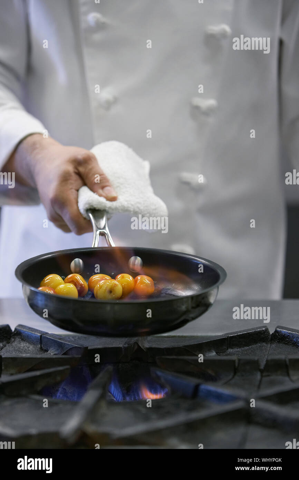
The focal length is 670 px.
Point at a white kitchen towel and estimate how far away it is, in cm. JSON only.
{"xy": [123, 184], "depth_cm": 89.4}
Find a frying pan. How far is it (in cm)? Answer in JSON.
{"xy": [125, 312], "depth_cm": 66.1}
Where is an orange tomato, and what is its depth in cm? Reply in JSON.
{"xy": [108, 290], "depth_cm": 75.0}
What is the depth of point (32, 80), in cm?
118.7
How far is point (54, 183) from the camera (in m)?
0.909
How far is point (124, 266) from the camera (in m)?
0.827
